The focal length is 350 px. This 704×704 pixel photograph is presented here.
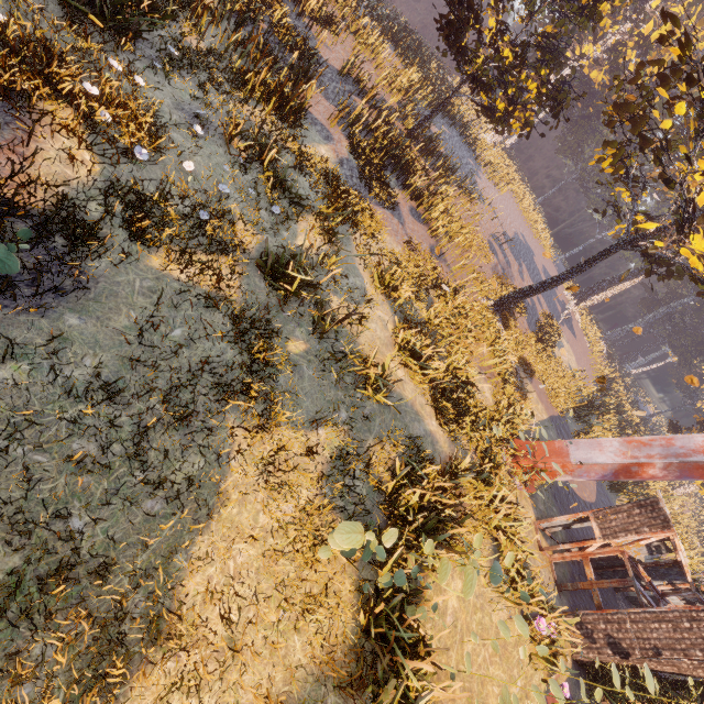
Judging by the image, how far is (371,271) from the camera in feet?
40.8

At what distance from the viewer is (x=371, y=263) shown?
12.1m

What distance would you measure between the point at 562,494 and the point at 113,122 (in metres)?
20.9

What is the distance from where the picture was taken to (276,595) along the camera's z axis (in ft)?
18.0

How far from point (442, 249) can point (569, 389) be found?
13960 mm

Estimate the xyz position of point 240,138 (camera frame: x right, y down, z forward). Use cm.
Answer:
(-308, -590, 970)

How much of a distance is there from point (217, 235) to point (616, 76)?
1871 cm

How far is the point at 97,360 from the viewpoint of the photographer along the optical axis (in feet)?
18.0

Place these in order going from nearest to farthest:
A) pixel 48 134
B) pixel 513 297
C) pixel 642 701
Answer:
1. pixel 48 134
2. pixel 642 701
3. pixel 513 297

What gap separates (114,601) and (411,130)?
23.9 metres

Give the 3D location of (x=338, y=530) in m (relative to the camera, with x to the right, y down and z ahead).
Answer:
(-0.18, 2.40, 4.73)

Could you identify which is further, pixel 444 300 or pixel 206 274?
pixel 444 300

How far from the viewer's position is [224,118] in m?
10.3

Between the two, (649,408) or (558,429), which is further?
(649,408)

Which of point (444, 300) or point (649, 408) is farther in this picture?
point (649, 408)

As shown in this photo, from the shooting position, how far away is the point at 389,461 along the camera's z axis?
8586 mm

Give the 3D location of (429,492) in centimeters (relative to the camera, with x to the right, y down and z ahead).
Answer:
(169, 305, 766)

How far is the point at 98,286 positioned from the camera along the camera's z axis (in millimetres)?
5863

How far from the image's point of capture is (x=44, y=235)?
5270 millimetres

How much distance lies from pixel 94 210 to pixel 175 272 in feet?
5.29

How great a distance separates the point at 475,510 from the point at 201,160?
11585 millimetres

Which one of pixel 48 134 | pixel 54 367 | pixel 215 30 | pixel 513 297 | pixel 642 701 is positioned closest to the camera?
pixel 54 367

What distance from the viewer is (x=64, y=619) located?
4191mm
